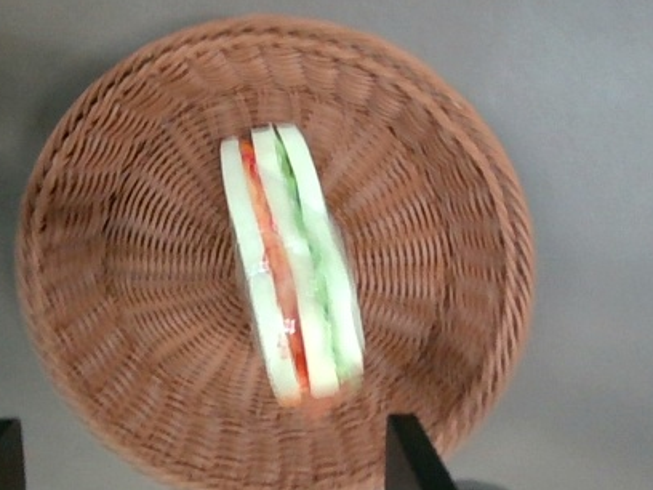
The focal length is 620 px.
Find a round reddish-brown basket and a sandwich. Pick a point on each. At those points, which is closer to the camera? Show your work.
Round reddish-brown basket: at (125, 309), depth: about 40.3 cm
Sandwich: at (292, 268), depth: about 30.5 cm
Depths: 30.5 < 40.3
Answer: sandwich
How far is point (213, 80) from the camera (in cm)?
34.8
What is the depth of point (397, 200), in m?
0.374
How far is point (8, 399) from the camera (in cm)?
43.5
